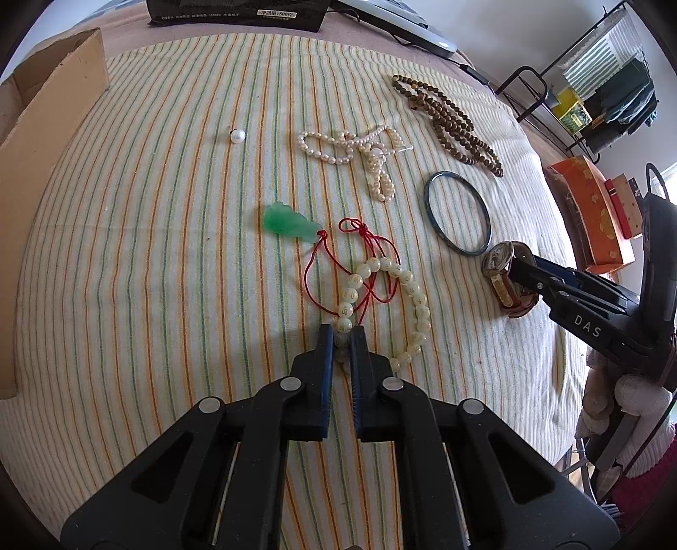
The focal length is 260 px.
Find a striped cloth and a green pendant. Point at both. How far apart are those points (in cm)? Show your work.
Striped cloth: pixel (169, 254), depth ≈ 10.5 cm
Green pendant: pixel (290, 221), depth ≈ 12.7 cm
Difference in the image plane ≈ 5.8 cm
Depth difference = 12.7 - 10.5 = 2.2 cm
Straight-line distance = √(difference in the image plane² + depth difference²) = √(5.8² + 2.2²) = 6.2 cm
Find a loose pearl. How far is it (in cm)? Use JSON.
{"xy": [238, 136], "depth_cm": 13.0}
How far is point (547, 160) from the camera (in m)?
1.244
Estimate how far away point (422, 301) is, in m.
0.143
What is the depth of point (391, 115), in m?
0.188
